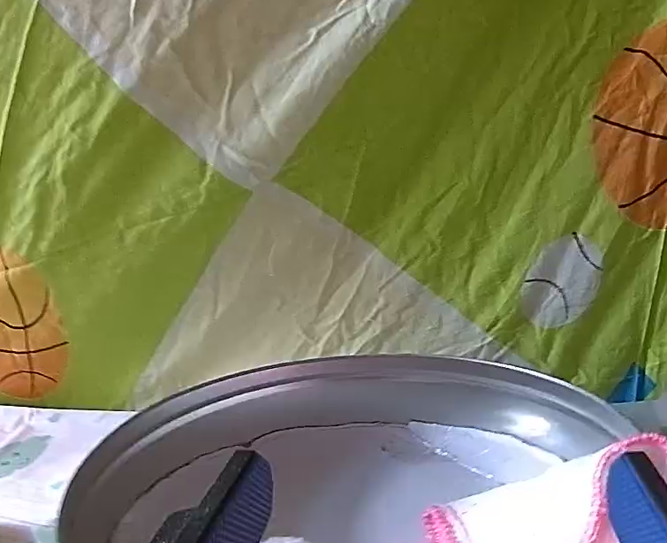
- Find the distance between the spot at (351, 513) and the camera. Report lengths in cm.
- That's 28.0 cm.
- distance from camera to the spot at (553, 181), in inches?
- It's 14.0 in away.
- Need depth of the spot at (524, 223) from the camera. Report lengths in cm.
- About 36.6 cm from the camera.
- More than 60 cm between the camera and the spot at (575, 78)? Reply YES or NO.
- NO.
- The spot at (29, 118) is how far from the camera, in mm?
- About 358 mm.
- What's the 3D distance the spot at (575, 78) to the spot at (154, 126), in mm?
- Roughly 296 mm.
